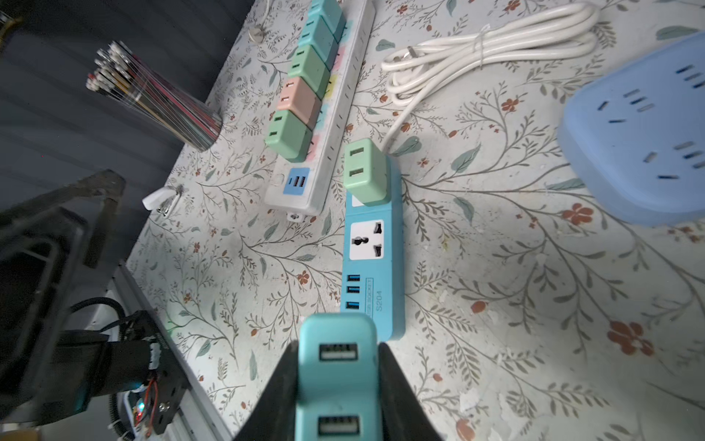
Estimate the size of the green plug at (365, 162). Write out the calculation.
Actual size ≈ 5.4 cm
Edges: (364, 139), (367, 205)
Apparent size = √((367 - 364)² + (205 - 139)²) = 66 px
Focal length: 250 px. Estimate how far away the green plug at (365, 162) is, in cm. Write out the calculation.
Distance from the camera = focal length · actual size / apparent size = 250 · 5.4 / 66 = 20.5 cm
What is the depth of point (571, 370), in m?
0.16
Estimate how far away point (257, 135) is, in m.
0.43
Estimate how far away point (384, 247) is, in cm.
21.7
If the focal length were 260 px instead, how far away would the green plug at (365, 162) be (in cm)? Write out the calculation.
Distance from the camera = focal length · actual size / apparent size = 260 · 5.4 / 66 = 21.3 cm
